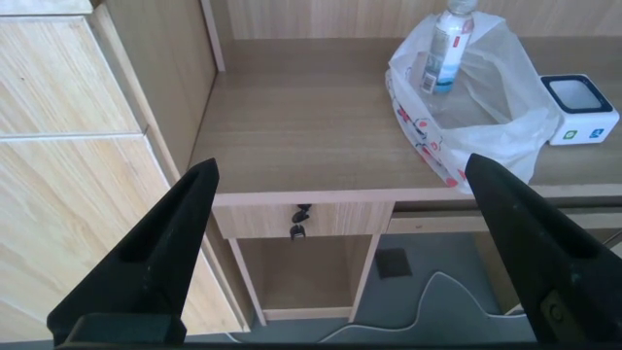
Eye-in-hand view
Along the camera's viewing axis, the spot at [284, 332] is 39 in out.
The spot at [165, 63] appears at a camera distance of 16 in.
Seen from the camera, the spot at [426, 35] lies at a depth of 21 in.
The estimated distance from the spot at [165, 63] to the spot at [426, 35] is 16 in.
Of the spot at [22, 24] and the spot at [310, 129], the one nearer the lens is the spot at [22, 24].
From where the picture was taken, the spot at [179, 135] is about 18 in away.
